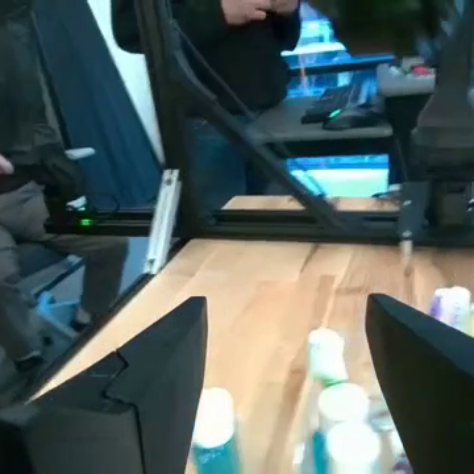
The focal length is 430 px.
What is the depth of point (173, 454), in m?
0.07
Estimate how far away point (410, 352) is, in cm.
8.3
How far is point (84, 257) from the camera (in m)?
1.53
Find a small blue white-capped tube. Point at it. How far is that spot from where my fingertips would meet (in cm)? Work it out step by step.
Where the fingertips would meet: pixel (294, 309), depth ~ 10.9 cm
Small blue white-capped tube: pixel (354, 443), depth ~ 18.4 cm
Ahead = object depth - fingertip depth = 18.4 - 10.9 = 7.5 cm
Right of the fingertips ~ 3.4 cm
Down from the fingertips ~ 7.1 cm
Total distance = sqrt(ahead**2 + right**2 + down**2) = sqrt(7.5**2 + 3.4**2 + 7.1**2) = 10.9 cm
